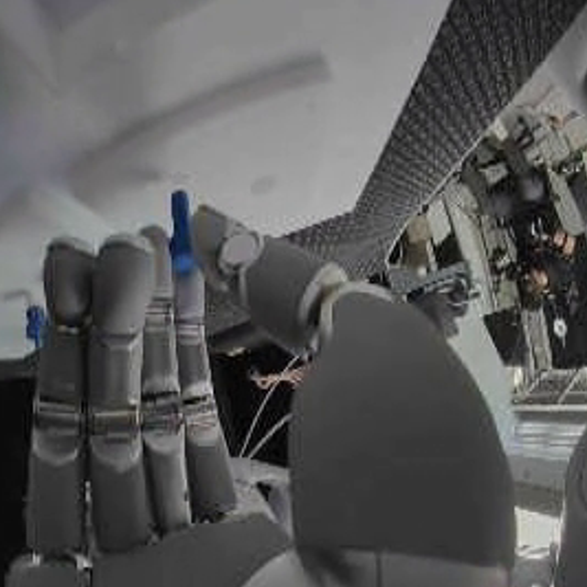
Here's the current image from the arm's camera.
Query: What's the additional depth of the point at x=401, y=53 compared with the point at x=3, y=205? Give it in metres. Format: JSON
Result: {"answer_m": 0.03}
Query: From where this photo was taken, how far away is the point at x=401, y=209? Give it in metres. Format: JSON
Result: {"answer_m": 0.33}
Query: Does the point at x=458, y=128 fall at a range of less than 0.1 meters from the camera? Format: JSON
Result: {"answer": false}
Query: From this vantage point, how far off is the point at x=45, y=196? Give it in metres. Format: JSON
Result: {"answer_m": 0.09}
